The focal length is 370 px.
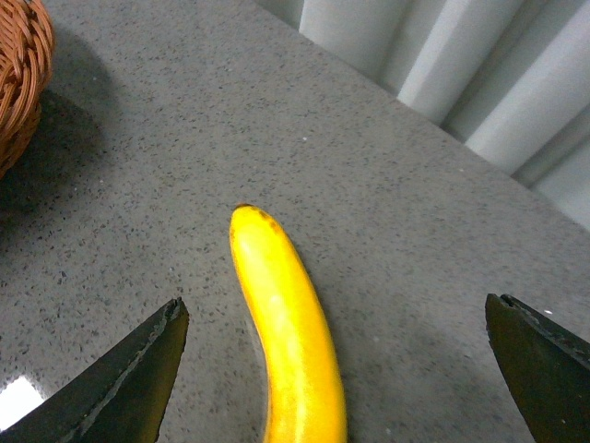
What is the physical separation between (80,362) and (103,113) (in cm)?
18.1

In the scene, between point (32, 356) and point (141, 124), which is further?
point (141, 124)

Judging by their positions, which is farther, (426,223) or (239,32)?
(239,32)

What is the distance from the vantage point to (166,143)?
0.886 ft

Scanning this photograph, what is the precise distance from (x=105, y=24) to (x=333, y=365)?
34.4 cm

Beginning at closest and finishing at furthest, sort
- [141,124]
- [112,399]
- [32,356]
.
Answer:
[112,399] → [32,356] → [141,124]

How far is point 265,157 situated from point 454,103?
0.177 metres

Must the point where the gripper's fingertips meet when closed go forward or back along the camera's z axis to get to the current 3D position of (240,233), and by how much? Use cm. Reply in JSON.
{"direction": "forward", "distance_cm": 10.6}

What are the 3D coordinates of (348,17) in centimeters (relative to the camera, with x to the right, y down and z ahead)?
(4.6, -18.4, 32.2)

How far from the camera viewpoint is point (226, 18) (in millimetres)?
348

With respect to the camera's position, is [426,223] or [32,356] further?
[426,223]

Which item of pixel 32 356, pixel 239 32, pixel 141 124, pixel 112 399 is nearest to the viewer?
pixel 112 399

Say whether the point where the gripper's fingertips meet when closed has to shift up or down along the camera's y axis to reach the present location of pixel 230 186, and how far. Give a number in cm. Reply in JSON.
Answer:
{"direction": "up", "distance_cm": 5.0}

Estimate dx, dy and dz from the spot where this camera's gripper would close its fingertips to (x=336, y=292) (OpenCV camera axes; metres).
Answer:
(0.018, 0.019, 0.131)

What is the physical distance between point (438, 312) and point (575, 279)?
0.112 metres

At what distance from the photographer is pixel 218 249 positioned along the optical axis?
0.235 metres

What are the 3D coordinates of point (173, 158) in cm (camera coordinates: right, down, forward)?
(-8.8, -4.9, 26.5)

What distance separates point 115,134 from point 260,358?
191 millimetres

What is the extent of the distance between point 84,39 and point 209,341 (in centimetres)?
28.3

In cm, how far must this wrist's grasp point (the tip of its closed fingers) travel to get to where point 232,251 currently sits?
11.7

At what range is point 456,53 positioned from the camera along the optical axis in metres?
0.278

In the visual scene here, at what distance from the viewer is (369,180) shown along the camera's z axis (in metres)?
0.277

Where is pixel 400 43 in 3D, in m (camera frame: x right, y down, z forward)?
(0.094, -0.163, 0.327)

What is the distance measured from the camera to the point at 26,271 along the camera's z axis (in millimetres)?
214

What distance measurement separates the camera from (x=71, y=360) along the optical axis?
19.5 cm

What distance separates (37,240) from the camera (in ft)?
0.734

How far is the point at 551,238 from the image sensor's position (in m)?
0.273
